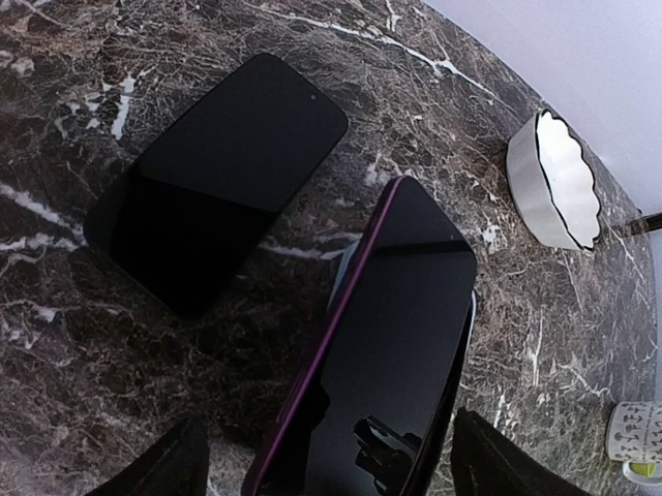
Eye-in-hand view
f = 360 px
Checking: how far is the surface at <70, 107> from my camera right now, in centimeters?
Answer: The camera is 13.9 centimeters from the surface at <70, 107>.
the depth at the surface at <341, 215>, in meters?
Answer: 0.198 meters from the camera.
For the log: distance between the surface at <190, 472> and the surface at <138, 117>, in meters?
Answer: About 0.160 meters.
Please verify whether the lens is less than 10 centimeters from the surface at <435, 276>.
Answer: nope
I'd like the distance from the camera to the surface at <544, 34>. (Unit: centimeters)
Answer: Maybe 31.7 centimeters.
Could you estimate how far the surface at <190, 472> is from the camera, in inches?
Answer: Maybe 3.1 inches.
